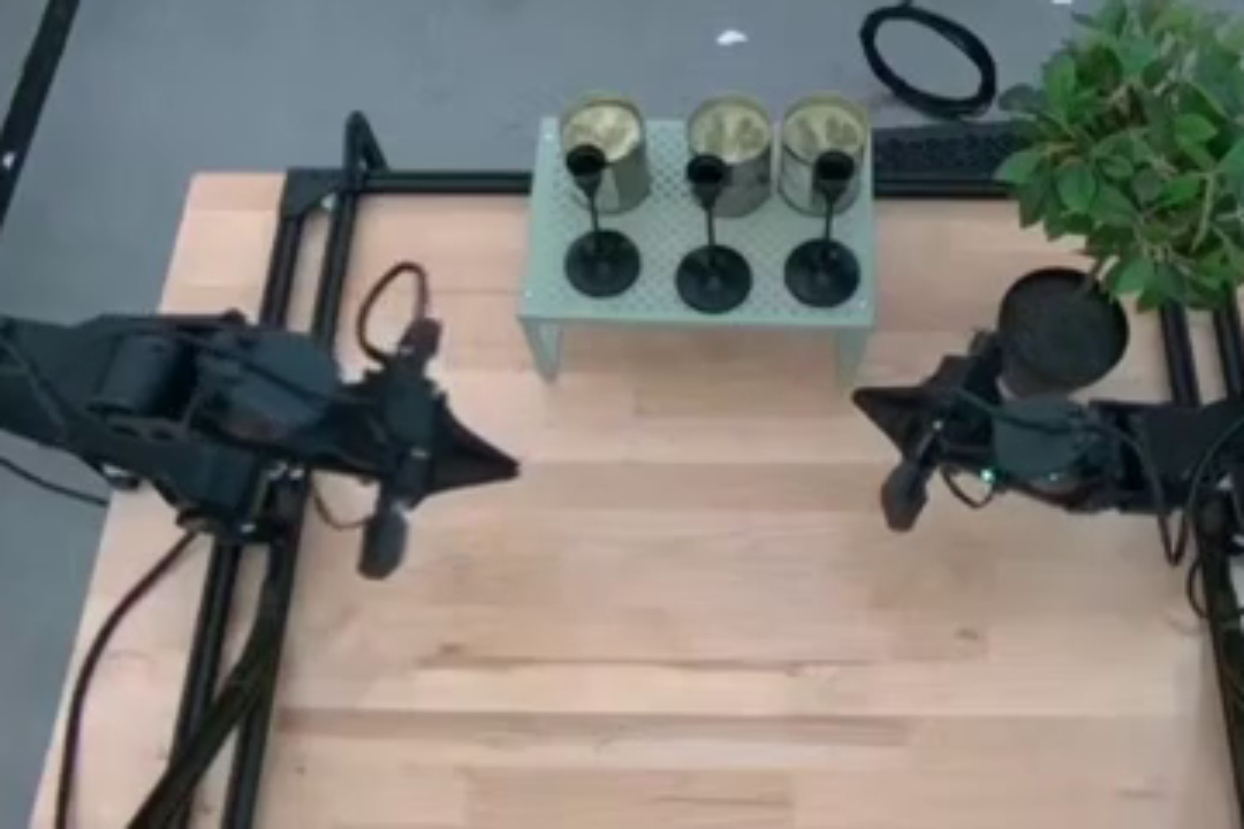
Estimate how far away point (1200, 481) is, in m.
0.798
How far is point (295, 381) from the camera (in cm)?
65.0
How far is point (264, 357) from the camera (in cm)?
64.7
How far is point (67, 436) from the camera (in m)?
0.842
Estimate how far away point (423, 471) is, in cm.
75.1
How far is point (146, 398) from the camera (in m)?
0.676
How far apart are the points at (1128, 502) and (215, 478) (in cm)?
71.6
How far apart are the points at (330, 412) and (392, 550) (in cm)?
10.1
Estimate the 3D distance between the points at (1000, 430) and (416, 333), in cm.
44.2
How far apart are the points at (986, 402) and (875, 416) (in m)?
0.106
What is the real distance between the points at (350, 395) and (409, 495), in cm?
7.9
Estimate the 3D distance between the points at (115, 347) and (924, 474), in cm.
56.2
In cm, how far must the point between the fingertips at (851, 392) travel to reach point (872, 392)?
2.1
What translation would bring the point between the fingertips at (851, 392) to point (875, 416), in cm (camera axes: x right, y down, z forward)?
1.8, 1.9, -2.1
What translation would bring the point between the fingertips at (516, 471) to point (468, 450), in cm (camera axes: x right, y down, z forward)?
-3.2, -1.7, -1.6
